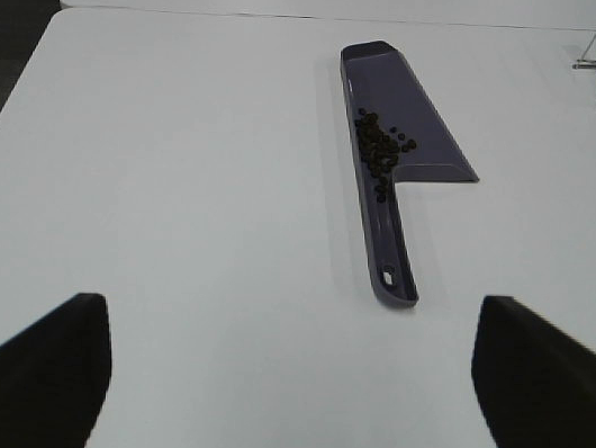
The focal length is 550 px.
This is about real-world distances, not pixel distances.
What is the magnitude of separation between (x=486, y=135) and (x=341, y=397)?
314 mm

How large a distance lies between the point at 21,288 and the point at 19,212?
0.077 m

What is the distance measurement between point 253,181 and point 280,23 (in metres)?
0.268

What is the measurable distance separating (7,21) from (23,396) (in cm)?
234.0

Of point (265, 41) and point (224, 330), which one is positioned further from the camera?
point (265, 41)

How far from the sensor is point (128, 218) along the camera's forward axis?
1.515 ft

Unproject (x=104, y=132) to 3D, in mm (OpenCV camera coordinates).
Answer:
(-185, -87, 526)

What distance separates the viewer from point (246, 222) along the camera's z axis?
1.528ft

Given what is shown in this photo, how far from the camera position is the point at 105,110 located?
0.546 m

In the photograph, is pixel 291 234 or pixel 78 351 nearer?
pixel 78 351

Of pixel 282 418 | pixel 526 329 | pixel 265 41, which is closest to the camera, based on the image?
pixel 526 329

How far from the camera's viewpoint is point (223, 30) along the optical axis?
64.8 cm

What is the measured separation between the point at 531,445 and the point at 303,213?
0.379 m

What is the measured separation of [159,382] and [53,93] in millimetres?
336

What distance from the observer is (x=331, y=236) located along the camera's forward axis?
460mm

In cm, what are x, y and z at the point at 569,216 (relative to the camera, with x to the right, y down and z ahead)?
(23.7, -0.7, 49.0)

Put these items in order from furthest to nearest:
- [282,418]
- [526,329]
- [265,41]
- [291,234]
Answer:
[265,41] > [291,234] > [282,418] > [526,329]

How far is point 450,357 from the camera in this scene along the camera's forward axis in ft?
1.309

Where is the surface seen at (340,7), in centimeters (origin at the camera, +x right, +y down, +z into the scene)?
(5.4, -27.8, 69.8)

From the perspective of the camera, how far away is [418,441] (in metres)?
0.362

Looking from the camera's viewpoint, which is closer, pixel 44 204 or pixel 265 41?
pixel 44 204

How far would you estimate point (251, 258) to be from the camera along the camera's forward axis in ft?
1.453

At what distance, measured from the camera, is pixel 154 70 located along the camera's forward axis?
1.940ft
